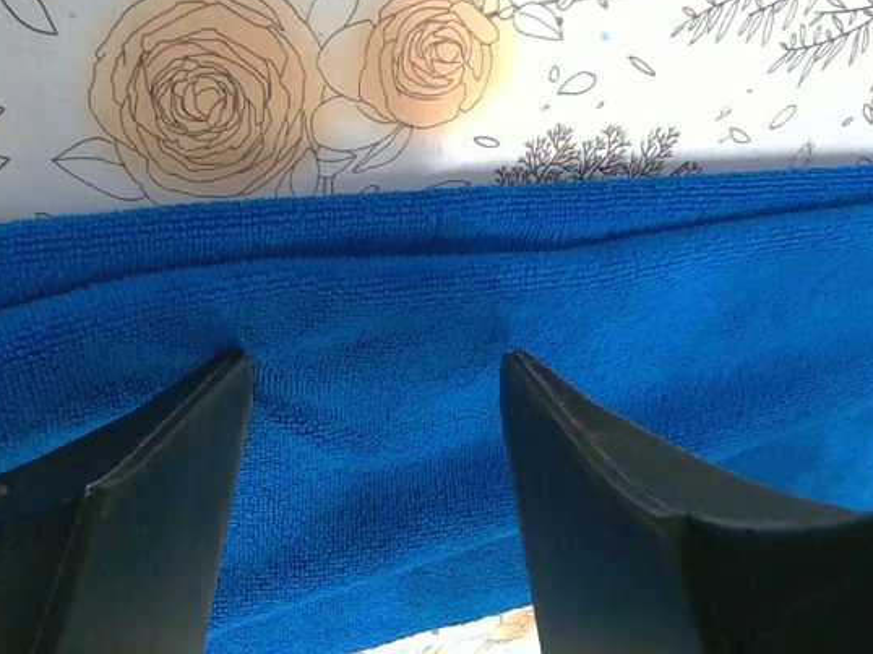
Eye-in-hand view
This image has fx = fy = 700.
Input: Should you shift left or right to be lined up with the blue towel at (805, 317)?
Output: right
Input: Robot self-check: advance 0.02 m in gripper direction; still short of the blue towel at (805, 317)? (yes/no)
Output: yes
